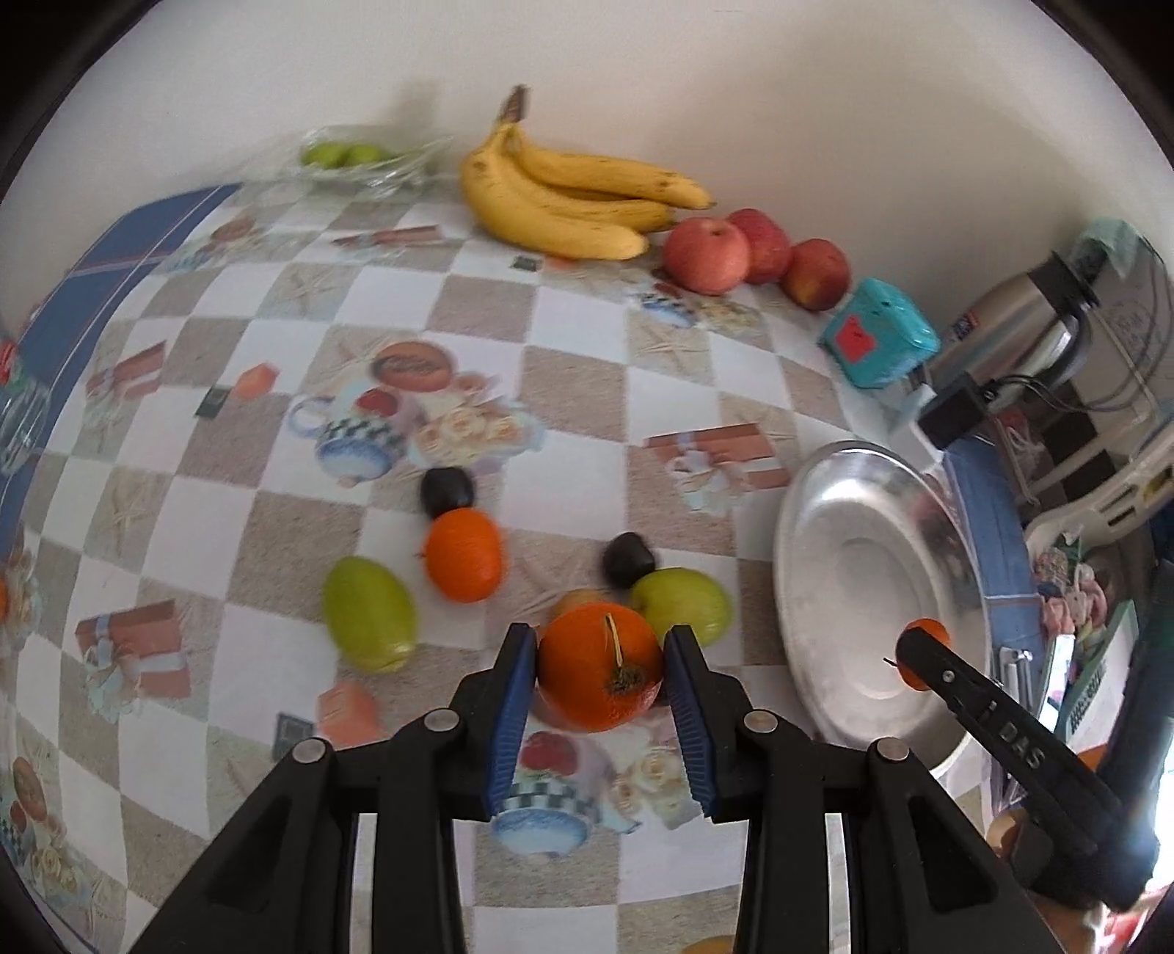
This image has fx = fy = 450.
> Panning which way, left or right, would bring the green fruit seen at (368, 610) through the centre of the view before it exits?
left
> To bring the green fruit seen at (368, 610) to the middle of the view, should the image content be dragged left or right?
right
